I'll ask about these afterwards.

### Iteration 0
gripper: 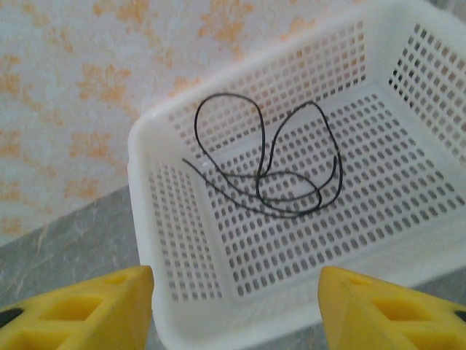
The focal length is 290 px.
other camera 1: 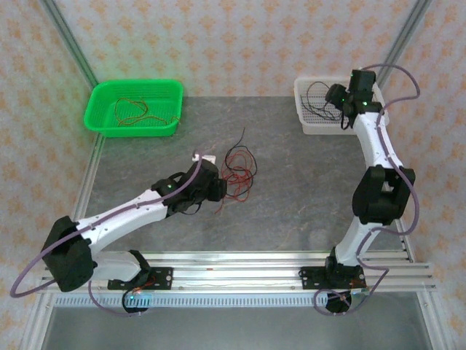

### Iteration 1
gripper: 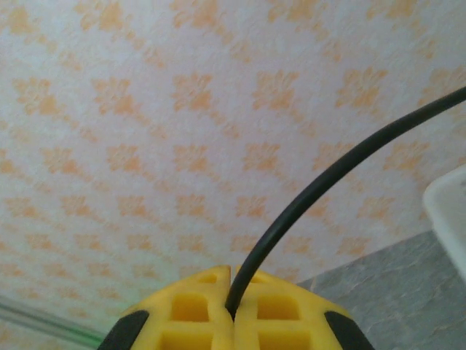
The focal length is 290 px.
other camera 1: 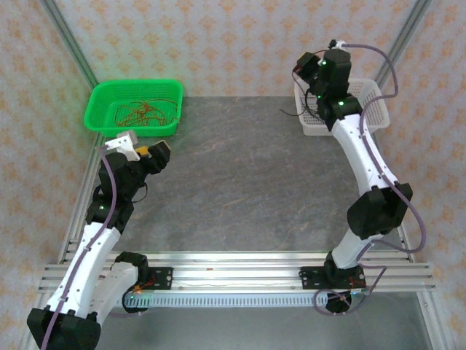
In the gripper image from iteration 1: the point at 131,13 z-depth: 27.4 centimeters.
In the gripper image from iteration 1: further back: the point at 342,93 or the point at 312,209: The point at 312,209.
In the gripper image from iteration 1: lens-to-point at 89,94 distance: 33.0 centimeters.
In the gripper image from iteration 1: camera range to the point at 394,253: 46.6 centimeters.
